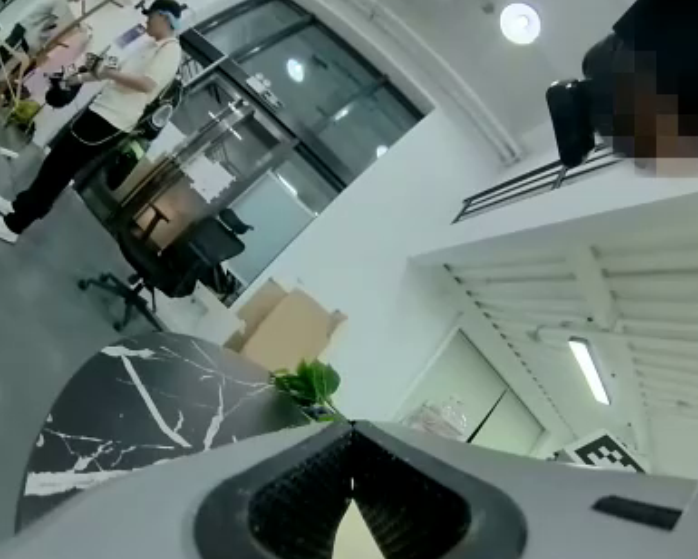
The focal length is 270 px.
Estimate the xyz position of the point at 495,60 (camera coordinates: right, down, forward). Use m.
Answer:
(2.046, -3.079, 2.995)

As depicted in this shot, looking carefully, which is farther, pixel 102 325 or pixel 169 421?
pixel 102 325

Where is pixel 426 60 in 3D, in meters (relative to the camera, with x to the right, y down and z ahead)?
(1.150, -3.248, 3.382)

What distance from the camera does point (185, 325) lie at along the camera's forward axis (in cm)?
223.3

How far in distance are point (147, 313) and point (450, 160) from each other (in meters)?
4.131

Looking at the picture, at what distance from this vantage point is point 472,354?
381.4 centimetres

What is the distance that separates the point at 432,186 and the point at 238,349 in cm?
321.8

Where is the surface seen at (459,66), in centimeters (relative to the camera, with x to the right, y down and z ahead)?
(163.8, -318.6, 334.7)

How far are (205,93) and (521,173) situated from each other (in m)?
4.435

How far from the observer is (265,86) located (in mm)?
3279

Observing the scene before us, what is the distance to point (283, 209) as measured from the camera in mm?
3383

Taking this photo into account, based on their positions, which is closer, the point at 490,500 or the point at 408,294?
the point at 490,500

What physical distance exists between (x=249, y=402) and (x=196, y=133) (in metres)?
3.874

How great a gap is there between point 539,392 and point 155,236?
639.9 centimetres

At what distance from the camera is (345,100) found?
367.6 cm

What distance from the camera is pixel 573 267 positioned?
5.792 feet

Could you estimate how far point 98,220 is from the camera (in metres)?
2.653

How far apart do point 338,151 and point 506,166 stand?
2690 mm

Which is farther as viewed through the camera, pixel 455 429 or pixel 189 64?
pixel 189 64

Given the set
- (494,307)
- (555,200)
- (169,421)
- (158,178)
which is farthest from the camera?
(494,307)

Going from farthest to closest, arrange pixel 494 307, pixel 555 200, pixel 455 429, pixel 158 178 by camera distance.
pixel 494 307 > pixel 158 178 > pixel 555 200 > pixel 455 429

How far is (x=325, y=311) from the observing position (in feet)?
10.169

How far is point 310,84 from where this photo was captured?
353.7 cm
